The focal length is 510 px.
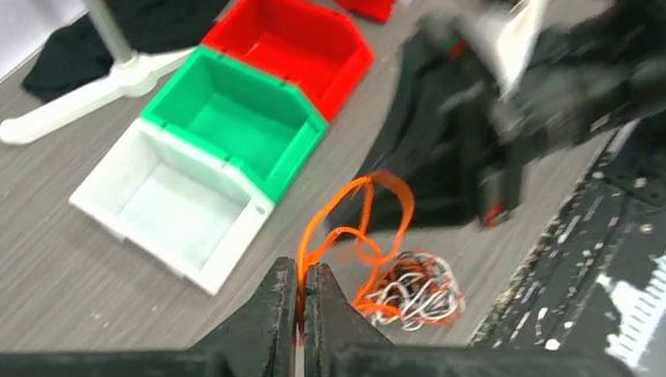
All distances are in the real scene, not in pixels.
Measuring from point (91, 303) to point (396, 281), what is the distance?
339 millimetres

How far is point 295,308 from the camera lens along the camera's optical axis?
10.7 cm

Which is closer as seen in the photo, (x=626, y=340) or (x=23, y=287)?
(x=626, y=340)

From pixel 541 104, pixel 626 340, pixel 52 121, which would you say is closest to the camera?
pixel 541 104

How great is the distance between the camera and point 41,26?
2.368 feet

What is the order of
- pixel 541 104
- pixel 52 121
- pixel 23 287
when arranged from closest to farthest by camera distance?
pixel 541 104
pixel 23 287
pixel 52 121

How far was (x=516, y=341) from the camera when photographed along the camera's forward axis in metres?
0.529

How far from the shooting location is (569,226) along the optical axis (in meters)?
0.585

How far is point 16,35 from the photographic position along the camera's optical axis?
698 mm

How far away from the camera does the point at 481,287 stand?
0.555 m

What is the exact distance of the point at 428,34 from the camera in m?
0.235

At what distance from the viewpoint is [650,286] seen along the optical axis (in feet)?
1.804

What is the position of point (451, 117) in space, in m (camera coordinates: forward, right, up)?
(0.221, 0.050, 0.030)

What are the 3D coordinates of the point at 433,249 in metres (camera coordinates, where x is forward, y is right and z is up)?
(0.575, 0.112, -0.070)

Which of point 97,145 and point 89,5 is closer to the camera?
point 89,5

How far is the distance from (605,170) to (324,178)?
331 mm

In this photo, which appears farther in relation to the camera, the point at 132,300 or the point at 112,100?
the point at 112,100

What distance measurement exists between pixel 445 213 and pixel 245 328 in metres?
0.209

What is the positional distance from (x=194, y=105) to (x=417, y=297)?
1.190 ft

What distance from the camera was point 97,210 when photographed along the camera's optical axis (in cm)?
51.9

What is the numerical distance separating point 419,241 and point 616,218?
0.223m

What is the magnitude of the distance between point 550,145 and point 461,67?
0.201ft

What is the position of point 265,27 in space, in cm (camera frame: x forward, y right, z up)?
(70.5, -9.5, 22.3)
